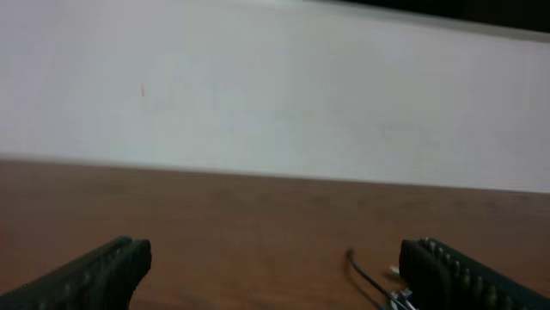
Between the spot at pixel (317,226) and the spot at pixel (29,256), the one closer to the camera is the spot at pixel (29,256).
Weighing the spot at pixel (501,58) against the spot at pixel (455,275) for camera distance, the nearer is the spot at pixel (455,275).
The straight-line distance between the spot at pixel (455,275) and the spot at pixel (427,249) is 0.5 inches.
The spot at pixel (461,42) is farther from the camera than the spot at pixel (128,265) by 19.8 inches.
Taking depth into account, the spot at pixel (29,256) and the spot at pixel (317,226) are 15.9 inches apart.
The distance between the lens and the spot at pixel (427,249) is 3.2 inches.
Straight-line distance, the spot at pixel (501,58) to the spot at pixel (461,42): 4.1 inches.
